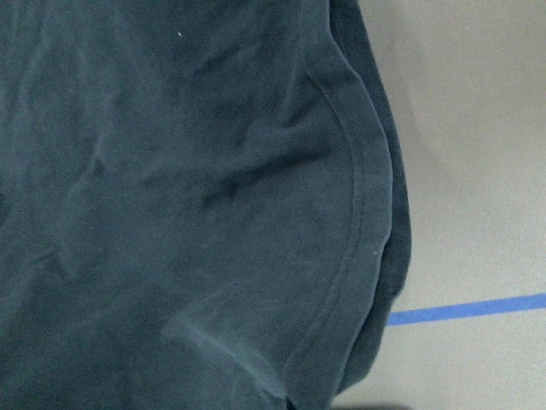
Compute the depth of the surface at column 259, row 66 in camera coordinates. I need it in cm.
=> 23.4
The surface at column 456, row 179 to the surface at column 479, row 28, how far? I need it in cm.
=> 8.2
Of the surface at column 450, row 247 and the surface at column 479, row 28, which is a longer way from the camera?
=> surface at column 450, row 247
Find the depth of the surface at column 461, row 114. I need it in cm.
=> 22.2
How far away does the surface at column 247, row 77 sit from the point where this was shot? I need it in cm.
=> 24.0
